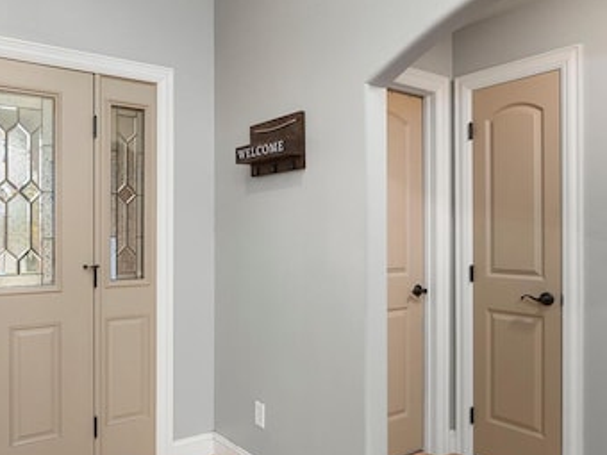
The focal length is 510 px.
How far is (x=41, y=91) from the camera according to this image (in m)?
2.44

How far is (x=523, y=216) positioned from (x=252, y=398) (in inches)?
70.8

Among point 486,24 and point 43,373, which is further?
point 486,24

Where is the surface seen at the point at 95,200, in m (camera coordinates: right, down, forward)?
(-1.12, -0.14, 2.61)

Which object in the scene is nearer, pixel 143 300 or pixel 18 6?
pixel 18 6

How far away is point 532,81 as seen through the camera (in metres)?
2.99

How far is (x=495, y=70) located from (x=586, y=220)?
0.99m

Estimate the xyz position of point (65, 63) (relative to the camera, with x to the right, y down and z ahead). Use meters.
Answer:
(-1.23, -0.85, 2.50)

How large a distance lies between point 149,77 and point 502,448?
2910 millimetres

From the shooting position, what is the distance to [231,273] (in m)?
2.95

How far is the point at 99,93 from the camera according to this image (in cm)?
262

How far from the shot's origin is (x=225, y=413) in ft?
9.77

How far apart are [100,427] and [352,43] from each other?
7.54 ft

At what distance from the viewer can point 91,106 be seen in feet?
8.51

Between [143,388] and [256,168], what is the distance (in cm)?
138

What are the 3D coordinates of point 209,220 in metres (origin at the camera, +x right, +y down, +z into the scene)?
(-0.58, -0.04, 3.06)

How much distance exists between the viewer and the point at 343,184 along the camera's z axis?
2.28m

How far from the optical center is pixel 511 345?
3077 mm

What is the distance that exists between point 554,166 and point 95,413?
2.76 metres

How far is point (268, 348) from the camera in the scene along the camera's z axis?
2686mm
